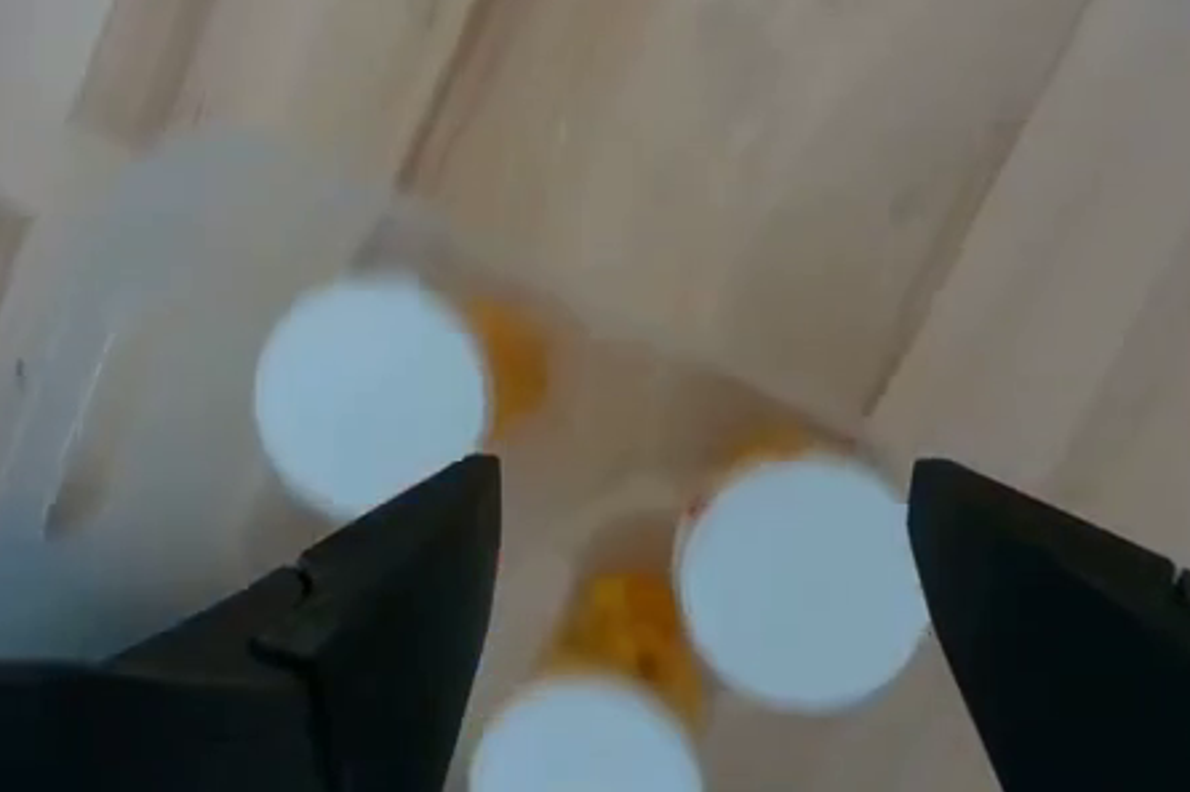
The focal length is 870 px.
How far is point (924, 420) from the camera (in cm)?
21.9
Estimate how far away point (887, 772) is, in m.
0.229
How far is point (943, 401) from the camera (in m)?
0.218
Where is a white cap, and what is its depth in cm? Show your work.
Position in the image: (801, 593)
Endpoints: (772, 462), (826, 709)
Apparent span = √((826 - 772)² + (709 - 462)²) = 253 px
Actual span ≈ 4.6 cm
Distance = focal length · actual span / apparent span = 870 · 4.6 / 253 = 15.8 cm
